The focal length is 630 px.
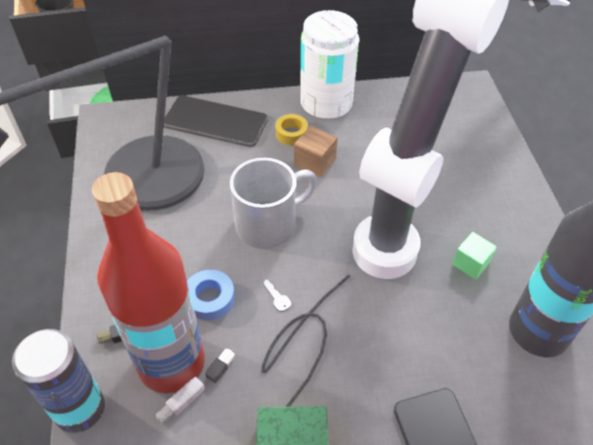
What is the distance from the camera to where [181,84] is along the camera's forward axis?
135.7 cm

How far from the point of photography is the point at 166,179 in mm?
877

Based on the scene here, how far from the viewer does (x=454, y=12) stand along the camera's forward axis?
22.51 inches

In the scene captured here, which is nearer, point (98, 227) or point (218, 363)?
point (218, 363)

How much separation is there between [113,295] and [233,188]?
0.256 meters

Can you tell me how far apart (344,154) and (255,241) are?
0.210 metres

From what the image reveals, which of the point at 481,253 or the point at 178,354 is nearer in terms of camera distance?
the point at 178,354

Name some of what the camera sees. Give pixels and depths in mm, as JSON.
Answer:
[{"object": "bottle", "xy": [584, 259], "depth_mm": 587}, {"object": "can", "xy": [59, 380], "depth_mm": 588}, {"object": "plug", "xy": [219, 366], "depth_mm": 709}, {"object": "cube", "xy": [315, 151], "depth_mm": 875}]

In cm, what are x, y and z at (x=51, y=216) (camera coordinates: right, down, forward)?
(-69.1, -1.8, 183.2)

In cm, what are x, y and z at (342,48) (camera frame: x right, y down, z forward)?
(6.4, -24.4, 87.8)

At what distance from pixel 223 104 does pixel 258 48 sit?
37.3 cm

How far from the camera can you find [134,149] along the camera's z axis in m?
0.912

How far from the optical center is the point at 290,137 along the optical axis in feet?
3.054

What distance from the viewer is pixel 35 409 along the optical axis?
58.46 inches

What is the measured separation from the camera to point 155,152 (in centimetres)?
87.3

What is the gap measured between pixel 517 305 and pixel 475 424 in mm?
147

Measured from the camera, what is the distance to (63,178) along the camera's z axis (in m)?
1.921

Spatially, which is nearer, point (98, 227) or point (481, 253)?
point (481, 253)
